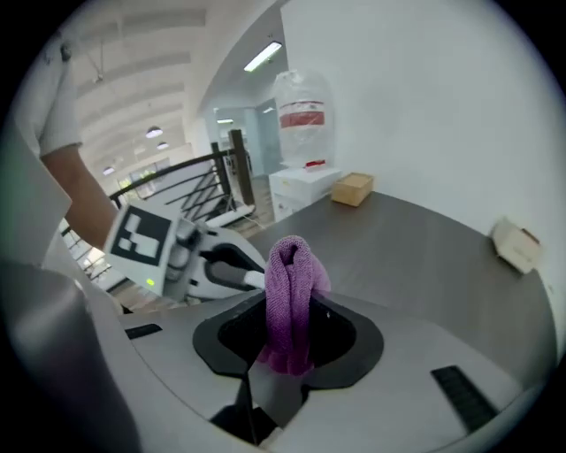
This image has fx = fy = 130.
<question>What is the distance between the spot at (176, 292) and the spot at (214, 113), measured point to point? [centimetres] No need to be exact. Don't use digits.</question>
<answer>Four hundred six centimetres.</answer>
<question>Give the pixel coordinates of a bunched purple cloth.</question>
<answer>(291, 284)</answer>
